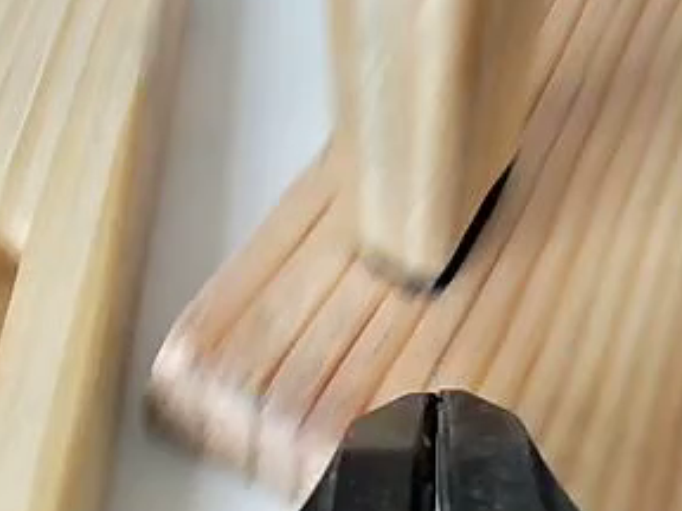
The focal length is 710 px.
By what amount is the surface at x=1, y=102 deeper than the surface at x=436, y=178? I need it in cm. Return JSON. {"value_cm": 3.5}
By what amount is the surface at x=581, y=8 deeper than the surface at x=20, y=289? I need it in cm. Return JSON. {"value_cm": 5.8}
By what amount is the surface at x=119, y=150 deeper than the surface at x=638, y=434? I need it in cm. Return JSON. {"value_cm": 2.2}
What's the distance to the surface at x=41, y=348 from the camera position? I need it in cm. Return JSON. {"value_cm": 11.8}
